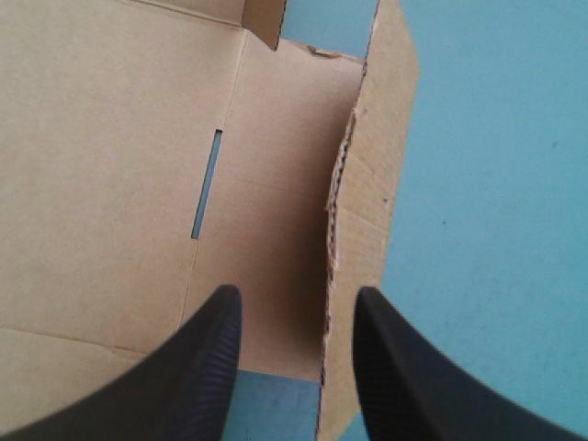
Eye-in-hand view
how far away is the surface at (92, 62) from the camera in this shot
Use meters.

0.237

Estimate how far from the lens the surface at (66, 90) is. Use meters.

0.234

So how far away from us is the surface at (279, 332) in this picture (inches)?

9.4

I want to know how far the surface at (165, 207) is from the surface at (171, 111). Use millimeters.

51

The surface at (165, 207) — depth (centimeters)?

23.7

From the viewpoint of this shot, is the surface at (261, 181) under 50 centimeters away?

yes

